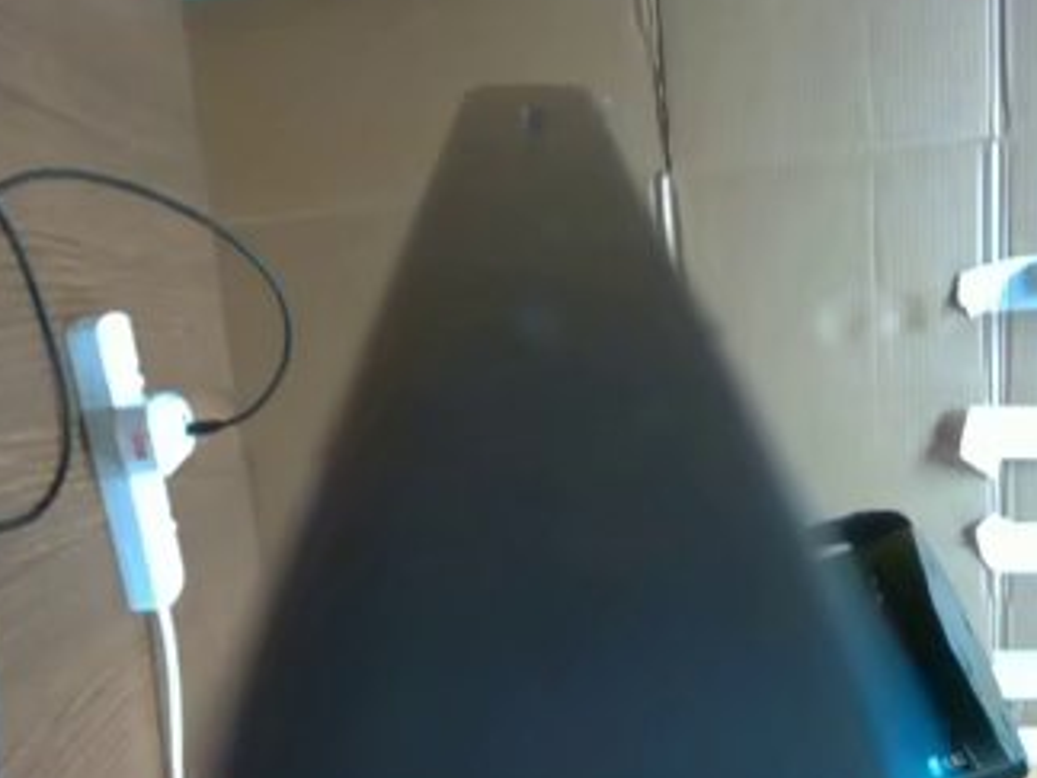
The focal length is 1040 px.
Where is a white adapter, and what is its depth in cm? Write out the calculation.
Location: (136, 427)
Endpoints: (113, 312), (176, 596)
Apparent size = sqrt((176 - 113)**2 + (596 - 312)**2) = 291 px
Real size ~ 20.7 cm
Depth = focal length * real size / apparent size = 1040 * 20.7 / 291 = 74.0 cm
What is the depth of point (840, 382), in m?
1.01
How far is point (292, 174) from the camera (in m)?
1.01
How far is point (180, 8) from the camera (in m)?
0.98
